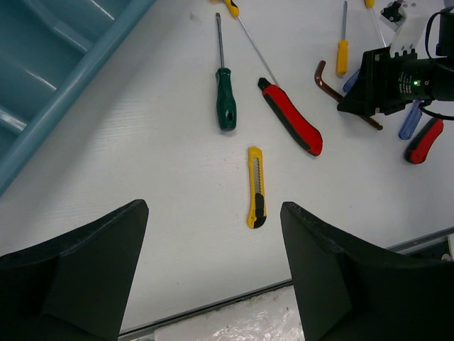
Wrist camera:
Q: How far does the hand have to reach forward to get level with the green screwdriver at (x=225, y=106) (cm)?
A: 25.5 cm
